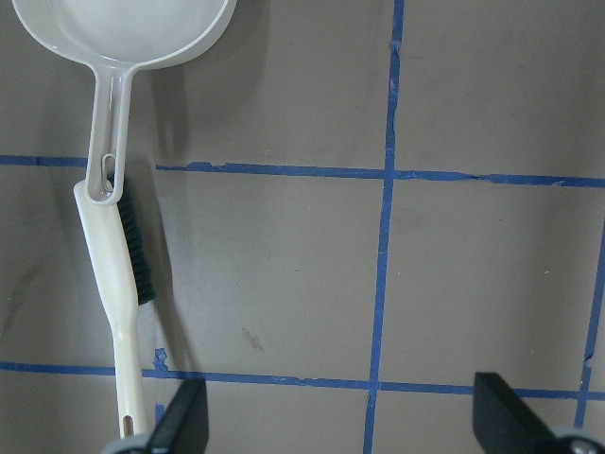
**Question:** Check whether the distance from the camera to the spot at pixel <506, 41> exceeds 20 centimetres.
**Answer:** yes

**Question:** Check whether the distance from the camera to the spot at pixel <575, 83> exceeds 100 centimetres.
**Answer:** no

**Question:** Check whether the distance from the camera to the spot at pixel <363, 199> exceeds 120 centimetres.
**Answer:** no

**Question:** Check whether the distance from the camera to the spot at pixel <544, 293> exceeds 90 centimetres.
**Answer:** no

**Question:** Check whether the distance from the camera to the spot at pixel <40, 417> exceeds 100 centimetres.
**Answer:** no

